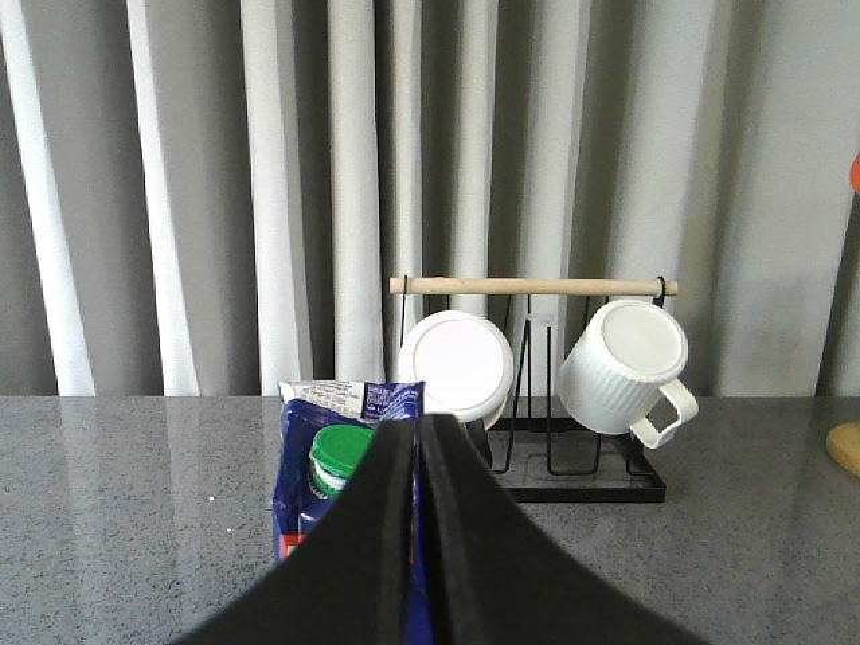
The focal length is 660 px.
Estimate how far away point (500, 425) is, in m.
0.656
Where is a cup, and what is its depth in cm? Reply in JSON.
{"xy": [625, 363], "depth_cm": 49.2}
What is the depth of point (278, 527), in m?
0.234
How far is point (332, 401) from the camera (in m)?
0.281
